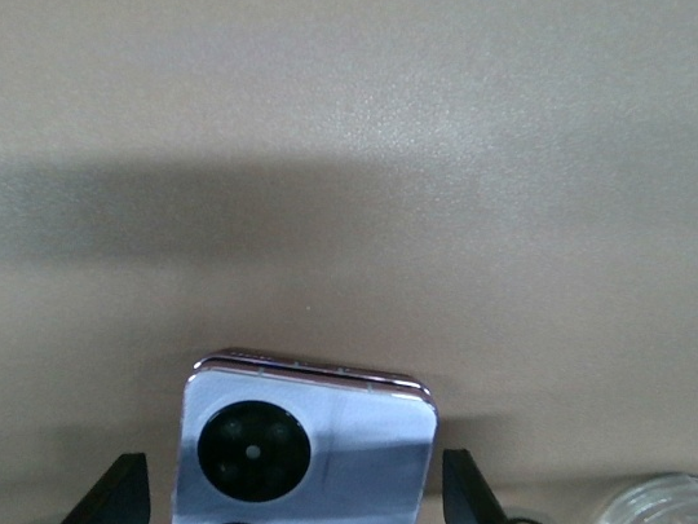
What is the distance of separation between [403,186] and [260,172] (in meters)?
0.041

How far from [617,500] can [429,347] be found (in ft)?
0.275

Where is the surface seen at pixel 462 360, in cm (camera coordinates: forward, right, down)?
(15.5, 3.5, 3.0)

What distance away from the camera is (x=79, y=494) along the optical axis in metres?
0.155

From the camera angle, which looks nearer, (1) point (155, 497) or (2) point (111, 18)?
(2) point (111, 18)

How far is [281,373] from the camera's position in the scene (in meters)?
0.145

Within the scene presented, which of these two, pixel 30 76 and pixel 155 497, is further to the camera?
pixel 155 497

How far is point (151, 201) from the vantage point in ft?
0.468

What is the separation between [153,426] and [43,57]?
0.112m

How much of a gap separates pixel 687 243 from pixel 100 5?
0.182 m

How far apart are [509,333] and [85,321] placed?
129 millimetres

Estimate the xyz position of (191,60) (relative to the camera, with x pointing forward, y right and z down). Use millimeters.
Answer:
(138, -43, -56)

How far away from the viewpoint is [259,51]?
138mm

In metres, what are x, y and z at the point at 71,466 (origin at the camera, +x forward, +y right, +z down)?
(0.153, -0.089, 0.065)

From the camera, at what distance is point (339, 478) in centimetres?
14.5

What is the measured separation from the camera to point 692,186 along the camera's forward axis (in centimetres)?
15.1

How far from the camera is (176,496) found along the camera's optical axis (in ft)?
0.473

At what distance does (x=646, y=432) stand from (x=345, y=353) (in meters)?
0.101

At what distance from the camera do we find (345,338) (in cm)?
15.2

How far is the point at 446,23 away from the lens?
0.460 ft
